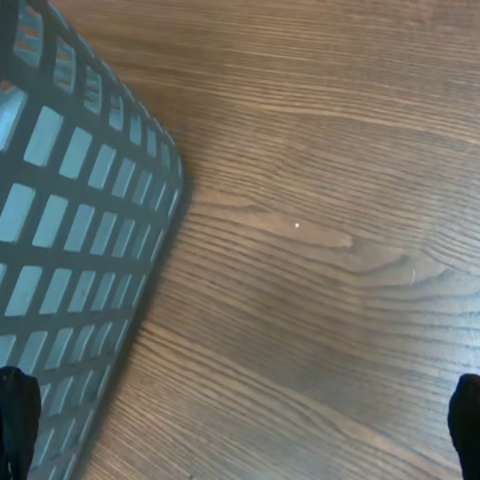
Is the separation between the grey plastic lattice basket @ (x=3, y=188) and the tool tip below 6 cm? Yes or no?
No.
